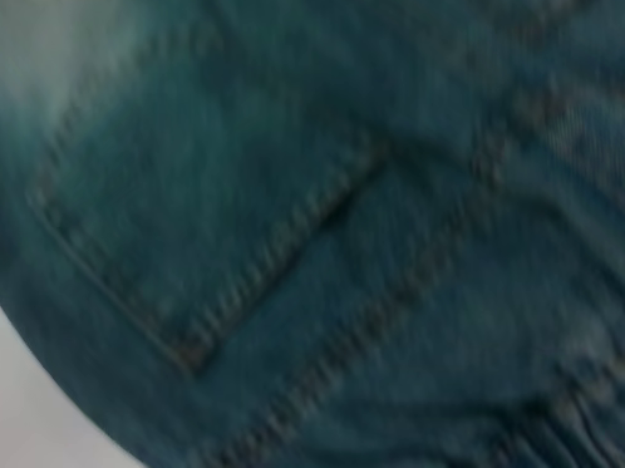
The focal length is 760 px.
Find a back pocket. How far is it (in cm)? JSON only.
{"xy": [182, 186], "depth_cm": 31.9}
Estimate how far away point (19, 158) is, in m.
0.36
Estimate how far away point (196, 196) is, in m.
0.32
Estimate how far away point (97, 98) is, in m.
0.36
